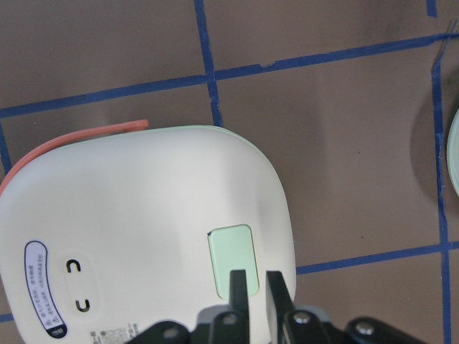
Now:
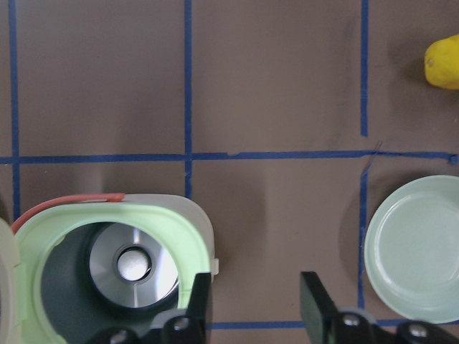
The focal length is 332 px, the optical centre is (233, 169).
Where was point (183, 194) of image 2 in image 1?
[212, 124]
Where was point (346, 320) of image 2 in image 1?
on the gripper
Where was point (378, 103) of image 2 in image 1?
out of view
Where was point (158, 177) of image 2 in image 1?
[177, 109]
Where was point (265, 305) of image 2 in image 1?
[329, 244]
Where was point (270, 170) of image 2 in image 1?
[318, 78]
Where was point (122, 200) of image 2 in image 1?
[145, 128]
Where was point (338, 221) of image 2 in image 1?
[409, 130]
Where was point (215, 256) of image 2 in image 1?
hidden
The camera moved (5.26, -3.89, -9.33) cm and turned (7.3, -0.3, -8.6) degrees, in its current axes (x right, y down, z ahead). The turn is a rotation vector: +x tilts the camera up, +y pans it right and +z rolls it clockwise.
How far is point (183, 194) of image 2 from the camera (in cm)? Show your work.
In image 1: (212, 124)
Lens distortion: small
Without the rotation = (212, 124) rotated by (-7.3, 0.3, 8.6) degrees = (218, 164)
Parallax in x = 218 − 183 = 35 px
Pixels from centre = 218 − 233 = -15 px
Depth = (focal length × move right − pixels from centre × move ahead) / parallax = (332 × 5.26 − (-15) × (-9.33)) / 35 = (1746.32 − 139.95) / 35 = 1606.37 / 35 = 45.9 cm
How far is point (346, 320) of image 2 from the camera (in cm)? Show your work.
In image 1: it moves with the camera, so can't triangulate
Depth ≈ 11.5 cm
